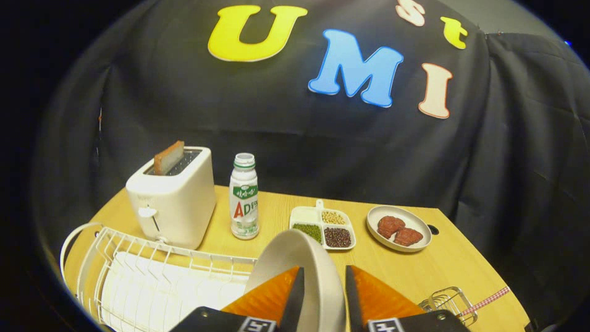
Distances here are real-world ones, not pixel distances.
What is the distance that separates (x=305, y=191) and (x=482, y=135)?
910 millimetres

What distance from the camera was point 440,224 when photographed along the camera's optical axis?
503 mm

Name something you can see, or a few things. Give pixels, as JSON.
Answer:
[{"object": "upright plate", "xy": [317, 281]}]

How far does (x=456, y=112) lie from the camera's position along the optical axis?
67.2 cm

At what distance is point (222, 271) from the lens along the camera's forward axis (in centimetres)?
29.0

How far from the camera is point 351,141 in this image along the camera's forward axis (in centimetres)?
69.1

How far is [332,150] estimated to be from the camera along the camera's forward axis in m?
0.693

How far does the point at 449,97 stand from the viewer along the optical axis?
65.8 cm

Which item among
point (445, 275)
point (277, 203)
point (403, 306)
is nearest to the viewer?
point (403, 306)

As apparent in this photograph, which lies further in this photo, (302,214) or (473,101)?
(473,101)

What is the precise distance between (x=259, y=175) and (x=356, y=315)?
64.2cm

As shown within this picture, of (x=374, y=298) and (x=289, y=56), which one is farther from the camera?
(x=289, y=56)

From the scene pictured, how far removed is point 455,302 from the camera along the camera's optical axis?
0.694 ft

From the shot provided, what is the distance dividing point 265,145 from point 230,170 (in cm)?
15.3

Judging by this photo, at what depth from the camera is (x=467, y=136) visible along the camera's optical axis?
69.9 cm

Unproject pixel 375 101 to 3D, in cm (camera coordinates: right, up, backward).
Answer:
(27.6, 27.5, -65.8)

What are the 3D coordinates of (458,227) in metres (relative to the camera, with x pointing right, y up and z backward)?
(0.829, -0.342, -0.745)

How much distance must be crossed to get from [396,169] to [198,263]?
76.3 centimetres
